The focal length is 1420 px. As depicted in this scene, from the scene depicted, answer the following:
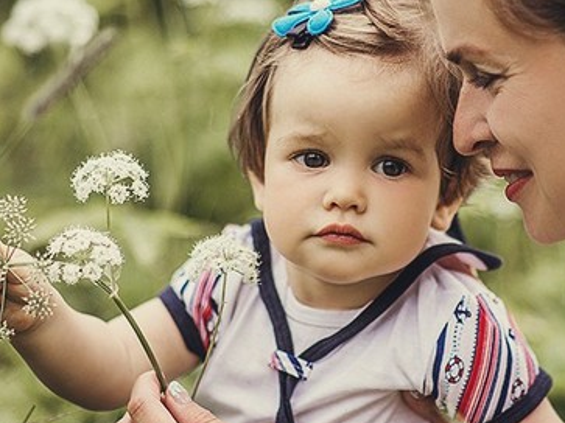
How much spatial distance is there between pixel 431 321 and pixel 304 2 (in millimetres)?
465

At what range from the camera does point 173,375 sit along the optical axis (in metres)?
2.09

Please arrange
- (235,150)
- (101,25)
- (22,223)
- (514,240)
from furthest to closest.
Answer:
(101,25), (514,240), (235,150), (22,223)

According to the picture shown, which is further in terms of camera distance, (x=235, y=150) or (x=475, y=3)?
(x=235, y=150)

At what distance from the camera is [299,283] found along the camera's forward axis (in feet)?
6.44

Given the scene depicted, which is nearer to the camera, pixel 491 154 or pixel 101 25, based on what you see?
pixel 491 154

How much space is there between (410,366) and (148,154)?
2.13m

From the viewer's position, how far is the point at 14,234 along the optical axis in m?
1.67

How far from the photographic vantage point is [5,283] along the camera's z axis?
5.85 feet

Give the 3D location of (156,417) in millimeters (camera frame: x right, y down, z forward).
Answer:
(-160, 262, 1812)

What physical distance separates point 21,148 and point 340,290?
2.31 metres

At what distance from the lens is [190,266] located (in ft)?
5.73

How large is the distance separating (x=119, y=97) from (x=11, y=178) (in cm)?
38

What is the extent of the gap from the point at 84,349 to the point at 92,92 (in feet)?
7.60

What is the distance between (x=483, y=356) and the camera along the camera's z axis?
1.86 m

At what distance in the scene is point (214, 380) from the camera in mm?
1997

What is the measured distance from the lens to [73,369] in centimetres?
194

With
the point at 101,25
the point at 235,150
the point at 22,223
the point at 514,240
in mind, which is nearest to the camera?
the point at 22,223

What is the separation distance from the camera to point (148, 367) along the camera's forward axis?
6.68ft

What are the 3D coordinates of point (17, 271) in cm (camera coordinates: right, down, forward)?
(-32, 7, 176)

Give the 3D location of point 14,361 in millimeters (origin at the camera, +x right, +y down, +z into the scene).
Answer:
(-611, 344, 3281)

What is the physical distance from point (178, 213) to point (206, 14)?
1.70 feet
